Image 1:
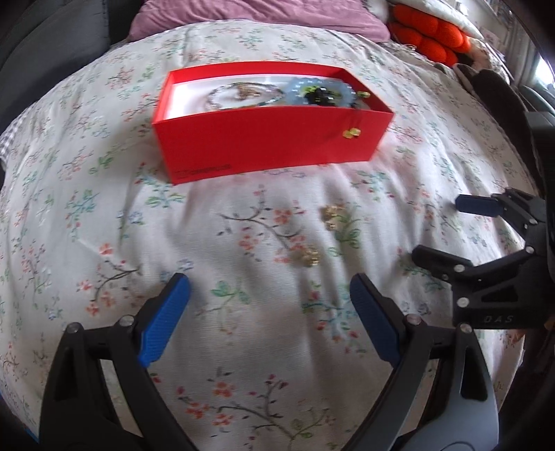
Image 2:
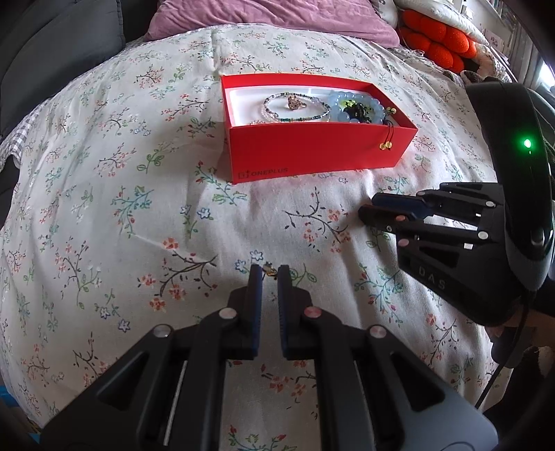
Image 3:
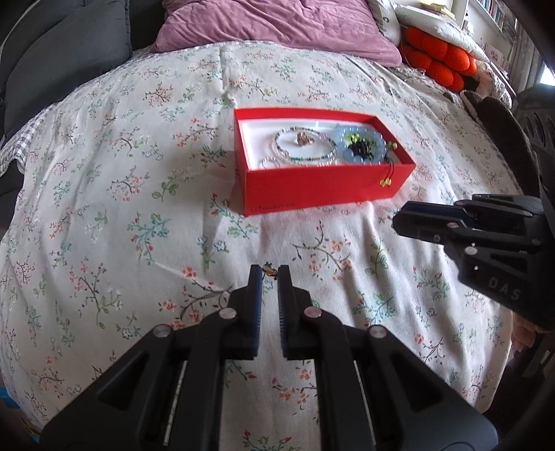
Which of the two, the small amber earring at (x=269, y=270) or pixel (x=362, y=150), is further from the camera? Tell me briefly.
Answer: Pixel (x=362, y=150) is the farther one.
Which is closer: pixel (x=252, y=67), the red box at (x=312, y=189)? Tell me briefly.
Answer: That's the red box at (x=312, y=189).
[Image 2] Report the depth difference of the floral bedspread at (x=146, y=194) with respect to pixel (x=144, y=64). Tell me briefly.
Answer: -10.4cm.
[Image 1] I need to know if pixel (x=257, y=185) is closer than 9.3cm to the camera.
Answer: no
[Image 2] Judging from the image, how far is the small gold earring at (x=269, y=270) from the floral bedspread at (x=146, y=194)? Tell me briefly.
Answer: About 11.9cm, straight-line.
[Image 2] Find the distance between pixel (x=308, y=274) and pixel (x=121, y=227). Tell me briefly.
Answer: About 15.0cm.
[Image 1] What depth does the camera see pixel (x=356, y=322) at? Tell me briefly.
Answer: About 10.9cm from the camera.
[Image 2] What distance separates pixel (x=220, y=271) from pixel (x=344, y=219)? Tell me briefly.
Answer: I'd say 10.3cm.
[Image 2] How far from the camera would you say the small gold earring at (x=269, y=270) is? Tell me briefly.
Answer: Around 13.9cm.
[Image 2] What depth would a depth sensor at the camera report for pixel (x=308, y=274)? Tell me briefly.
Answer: I'd estimate 14.1cm.
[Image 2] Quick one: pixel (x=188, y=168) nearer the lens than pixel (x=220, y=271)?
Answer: no
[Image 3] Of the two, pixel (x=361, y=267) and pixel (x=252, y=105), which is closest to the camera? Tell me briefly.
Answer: Pretty sure it's pixel (x=361, y=267).
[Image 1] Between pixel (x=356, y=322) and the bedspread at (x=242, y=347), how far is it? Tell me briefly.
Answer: I get 6.8cm.
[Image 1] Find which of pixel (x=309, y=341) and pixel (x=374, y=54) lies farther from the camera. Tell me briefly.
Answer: Probably pixel (x=374, y=54).
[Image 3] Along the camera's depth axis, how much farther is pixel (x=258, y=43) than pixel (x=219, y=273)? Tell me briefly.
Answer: That's about 24.0cm.
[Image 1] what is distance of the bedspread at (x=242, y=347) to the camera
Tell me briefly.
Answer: Roughly 9.8cm from the viewpoint.
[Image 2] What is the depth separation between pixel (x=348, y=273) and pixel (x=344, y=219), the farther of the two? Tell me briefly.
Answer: It's 2.2cm deeper.
